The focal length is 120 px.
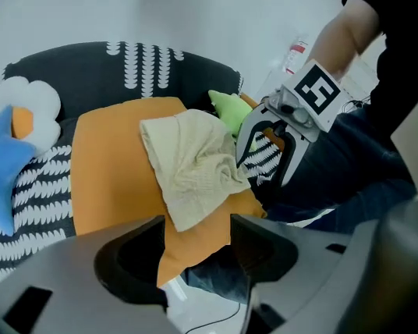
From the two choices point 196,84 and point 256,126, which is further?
point 196,84

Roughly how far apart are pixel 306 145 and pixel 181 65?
542mm

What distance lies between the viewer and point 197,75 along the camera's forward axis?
1.544 feet

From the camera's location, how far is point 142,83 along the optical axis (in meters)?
0.351

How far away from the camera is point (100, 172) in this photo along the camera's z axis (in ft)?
0.669

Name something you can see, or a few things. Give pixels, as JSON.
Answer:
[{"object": "plain white wall", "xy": [180, 3]}, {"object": "cube", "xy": [320, 91]}]

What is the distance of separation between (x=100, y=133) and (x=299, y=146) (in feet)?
1.470

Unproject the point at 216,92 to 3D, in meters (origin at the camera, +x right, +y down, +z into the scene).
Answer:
(0.050, -0.394, 0.556)

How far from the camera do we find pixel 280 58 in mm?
705

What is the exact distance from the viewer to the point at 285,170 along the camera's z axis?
0.172m

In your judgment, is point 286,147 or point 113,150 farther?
point 113,150

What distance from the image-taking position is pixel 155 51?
29.9 centimetres

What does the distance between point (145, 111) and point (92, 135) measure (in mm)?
179

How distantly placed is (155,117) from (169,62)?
0.883ft

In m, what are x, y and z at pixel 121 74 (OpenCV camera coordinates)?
(-0.310, -0.329, 0.279)

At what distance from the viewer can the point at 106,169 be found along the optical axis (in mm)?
212

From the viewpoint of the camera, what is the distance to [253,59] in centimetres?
61.1
